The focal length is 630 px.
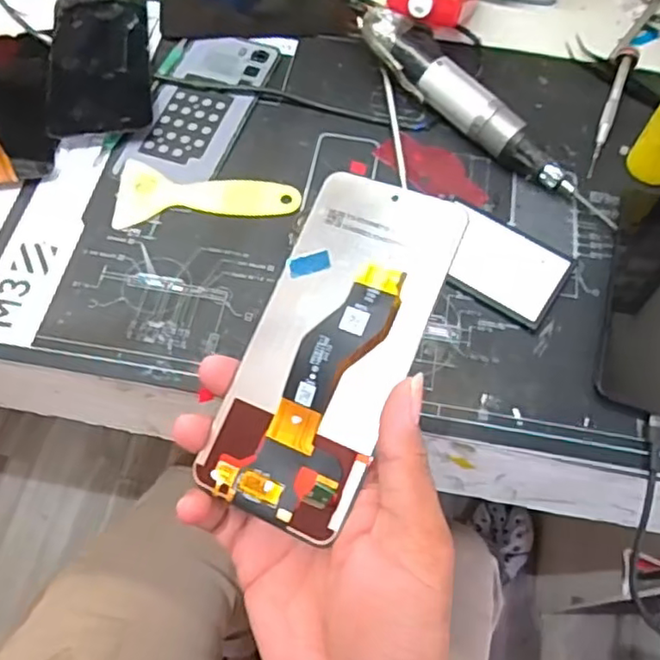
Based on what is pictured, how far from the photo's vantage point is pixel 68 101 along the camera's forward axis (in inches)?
18.02

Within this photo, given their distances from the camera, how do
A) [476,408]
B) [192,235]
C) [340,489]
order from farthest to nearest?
[192,235]
[476,408]
[340,489]

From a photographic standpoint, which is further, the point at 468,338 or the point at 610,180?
the point at 610,180

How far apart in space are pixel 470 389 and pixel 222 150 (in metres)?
0.245

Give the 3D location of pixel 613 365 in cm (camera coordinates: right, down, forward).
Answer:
(39.0, 4.9, 85.3)

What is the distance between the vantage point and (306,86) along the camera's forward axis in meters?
0.485

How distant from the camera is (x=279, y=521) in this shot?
26.4cm

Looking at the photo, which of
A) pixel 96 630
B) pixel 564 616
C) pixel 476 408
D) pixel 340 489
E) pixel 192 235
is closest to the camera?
pixel 340 489

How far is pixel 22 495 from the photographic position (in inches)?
43.22

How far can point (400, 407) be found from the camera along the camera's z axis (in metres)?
0.251

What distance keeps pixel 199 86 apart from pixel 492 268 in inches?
10.33

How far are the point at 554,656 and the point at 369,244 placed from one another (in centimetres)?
97.4

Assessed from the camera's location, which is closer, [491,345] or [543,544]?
[491,345]

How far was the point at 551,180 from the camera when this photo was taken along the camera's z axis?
0.427 m

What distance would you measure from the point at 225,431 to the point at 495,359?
182mm

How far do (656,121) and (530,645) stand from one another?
35.21 inches

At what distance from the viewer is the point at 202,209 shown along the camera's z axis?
43.2cm

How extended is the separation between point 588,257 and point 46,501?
996 millimetres

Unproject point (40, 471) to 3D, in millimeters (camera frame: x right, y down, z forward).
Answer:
(-506, 248, 1108)

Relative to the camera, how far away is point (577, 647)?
1014 millimetres

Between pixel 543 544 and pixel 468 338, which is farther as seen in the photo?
pixel 543 544

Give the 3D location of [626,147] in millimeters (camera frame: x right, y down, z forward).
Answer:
(219, -134, 456)

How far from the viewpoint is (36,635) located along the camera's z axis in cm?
48.0
